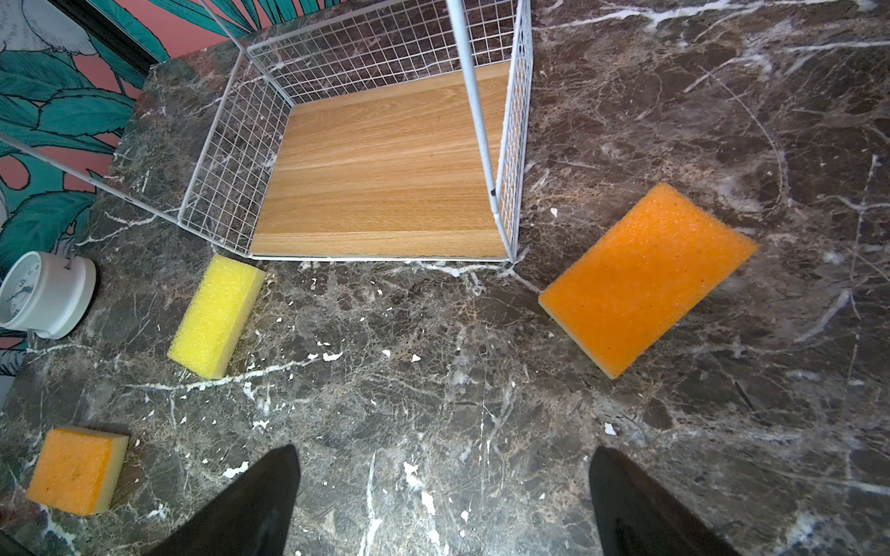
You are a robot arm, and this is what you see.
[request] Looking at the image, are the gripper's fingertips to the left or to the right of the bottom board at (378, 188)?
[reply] Right
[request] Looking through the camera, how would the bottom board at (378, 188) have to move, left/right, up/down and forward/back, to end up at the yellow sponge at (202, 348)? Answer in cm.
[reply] Left: 18.7 cm, down: 15.3 cm and forward: 1.2 cm
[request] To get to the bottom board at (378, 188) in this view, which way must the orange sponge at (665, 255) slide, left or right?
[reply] Left
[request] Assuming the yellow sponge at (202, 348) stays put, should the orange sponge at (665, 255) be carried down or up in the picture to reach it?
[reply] Down
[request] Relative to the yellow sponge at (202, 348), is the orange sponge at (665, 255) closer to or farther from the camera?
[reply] Closer
